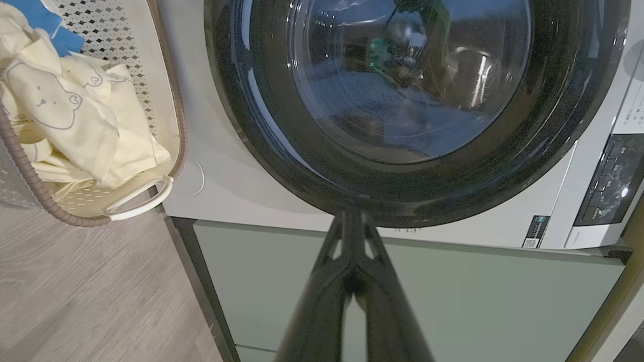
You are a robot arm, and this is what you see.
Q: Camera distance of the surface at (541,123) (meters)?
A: Along the camera's viewing axis, the surface at (541,123) is 0.356 meters out.
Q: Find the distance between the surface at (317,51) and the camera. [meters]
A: The distance between the lens and the surface at (317,51) is 0.439 meters.
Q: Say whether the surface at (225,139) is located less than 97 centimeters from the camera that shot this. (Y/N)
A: Y
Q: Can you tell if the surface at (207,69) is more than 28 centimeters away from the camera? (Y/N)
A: Y
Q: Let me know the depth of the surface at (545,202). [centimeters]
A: From where the picture was taken, the surface at (545,202) is about 42.3 centimeters away.
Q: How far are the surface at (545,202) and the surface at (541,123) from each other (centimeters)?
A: A straight line from the surface at (545,202) to the surface at (541,123) would be 13.5 centimeters long.
